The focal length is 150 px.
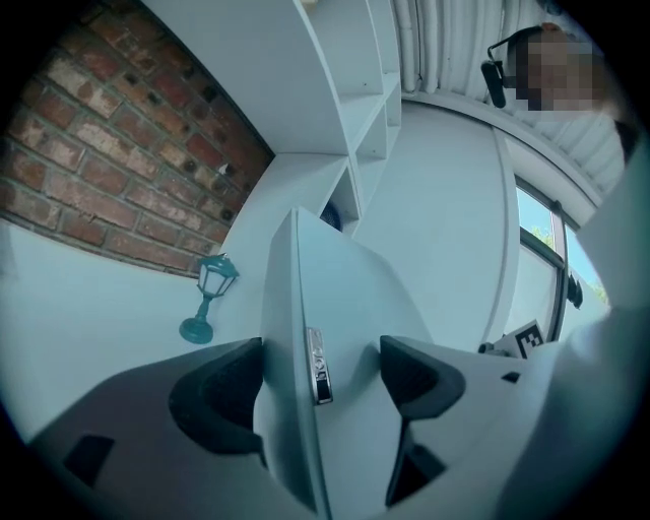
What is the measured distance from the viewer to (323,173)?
321 mm

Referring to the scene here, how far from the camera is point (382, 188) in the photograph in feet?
2.566

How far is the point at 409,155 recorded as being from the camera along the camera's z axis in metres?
0.805

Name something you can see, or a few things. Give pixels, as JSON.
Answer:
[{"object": "slab", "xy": [306, 306]}]

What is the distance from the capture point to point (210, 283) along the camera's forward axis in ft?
0.806

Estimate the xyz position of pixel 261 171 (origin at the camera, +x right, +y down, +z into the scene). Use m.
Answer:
(-0.228, -0.316, 0.474)

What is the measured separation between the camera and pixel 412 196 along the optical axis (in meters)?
0.713

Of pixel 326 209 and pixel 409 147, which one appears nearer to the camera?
pixel 326 209

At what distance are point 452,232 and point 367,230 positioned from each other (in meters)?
0.420

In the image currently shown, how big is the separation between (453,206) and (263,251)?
88.9cm

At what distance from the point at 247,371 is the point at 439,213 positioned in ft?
2.903

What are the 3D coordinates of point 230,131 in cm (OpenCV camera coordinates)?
(-27.3, -36.7, 31.6)

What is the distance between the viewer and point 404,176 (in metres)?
0.765

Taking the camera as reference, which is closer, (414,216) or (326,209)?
(326,209)

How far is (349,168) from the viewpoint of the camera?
13.30 inches

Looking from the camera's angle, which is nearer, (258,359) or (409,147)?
(258,359)

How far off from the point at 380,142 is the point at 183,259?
834 mm

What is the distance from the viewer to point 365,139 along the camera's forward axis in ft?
1.812
